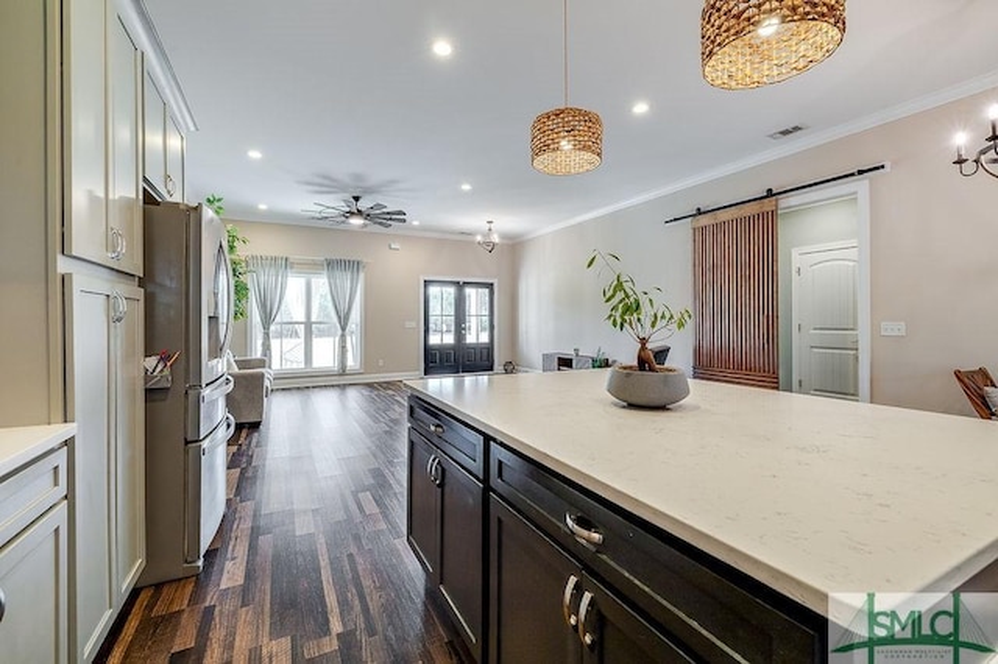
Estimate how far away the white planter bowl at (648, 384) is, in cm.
149.6
